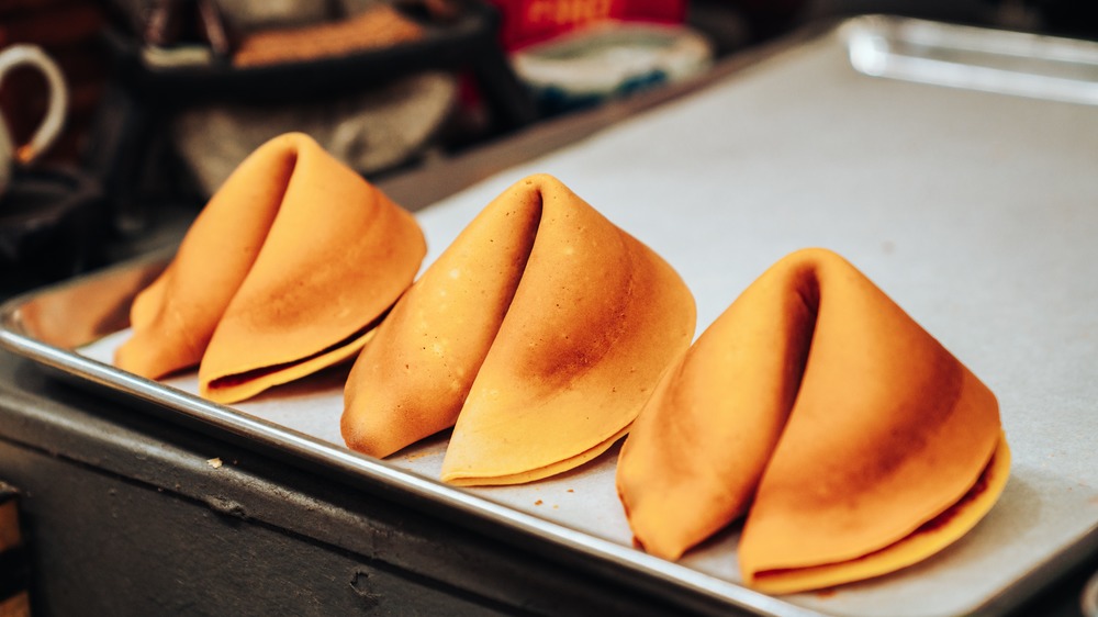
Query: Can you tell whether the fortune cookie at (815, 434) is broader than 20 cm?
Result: No.
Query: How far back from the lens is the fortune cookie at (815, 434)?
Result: Around 16.9 in.
